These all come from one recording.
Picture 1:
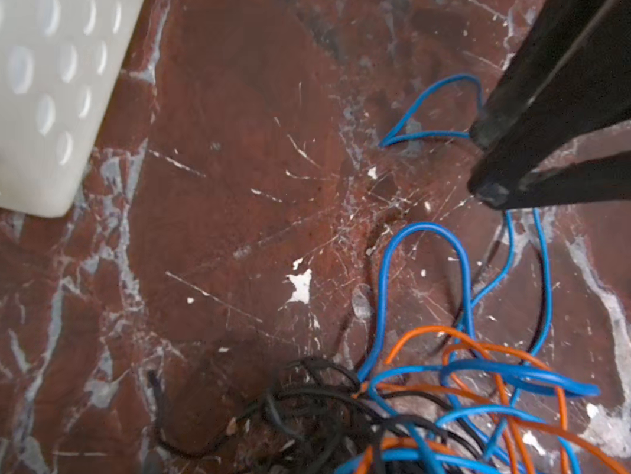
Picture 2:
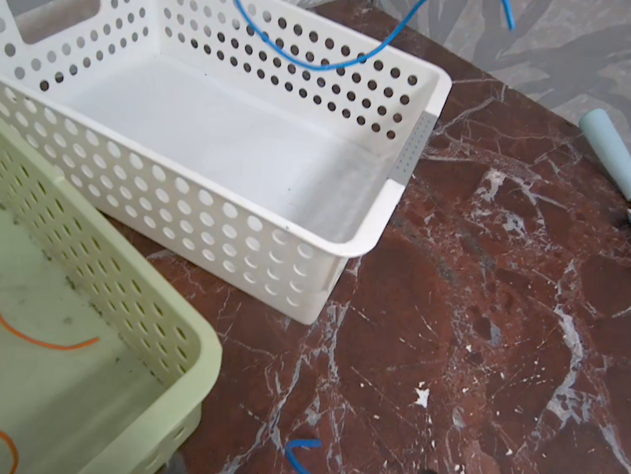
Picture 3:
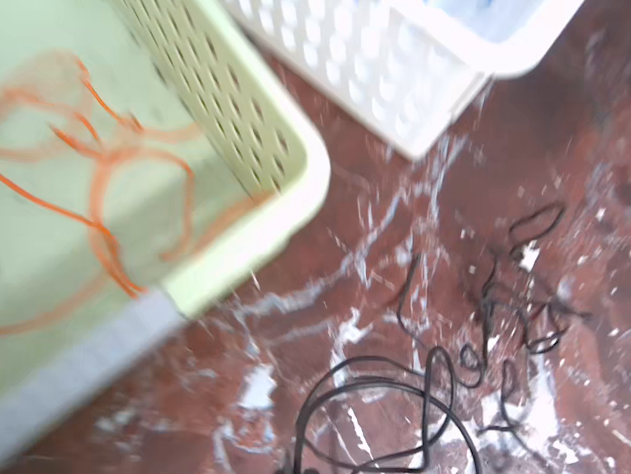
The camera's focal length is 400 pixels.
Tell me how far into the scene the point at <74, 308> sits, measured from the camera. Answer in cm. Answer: 18.2 cm
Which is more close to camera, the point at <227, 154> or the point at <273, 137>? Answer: The point at <273, 137>
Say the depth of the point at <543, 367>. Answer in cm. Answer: 20.3 cm
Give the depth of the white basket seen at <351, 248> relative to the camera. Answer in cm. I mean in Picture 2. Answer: 18.9 cm
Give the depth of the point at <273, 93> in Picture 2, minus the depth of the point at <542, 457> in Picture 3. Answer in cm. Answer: 19.6 cm
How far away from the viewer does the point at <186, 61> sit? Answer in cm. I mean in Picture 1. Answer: 15.3 cm
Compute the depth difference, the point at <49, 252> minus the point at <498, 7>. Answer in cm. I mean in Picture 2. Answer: -32.5 cm
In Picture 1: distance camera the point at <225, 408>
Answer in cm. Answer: 12.2 cm
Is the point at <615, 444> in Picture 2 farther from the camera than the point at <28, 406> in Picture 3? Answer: Yes
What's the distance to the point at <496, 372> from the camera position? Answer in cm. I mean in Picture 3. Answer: 20.0 cm
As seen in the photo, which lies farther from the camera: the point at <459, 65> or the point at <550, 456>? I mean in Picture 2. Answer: The point at <459, 65>
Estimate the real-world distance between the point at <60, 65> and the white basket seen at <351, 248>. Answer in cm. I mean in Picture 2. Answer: 29.2 cm
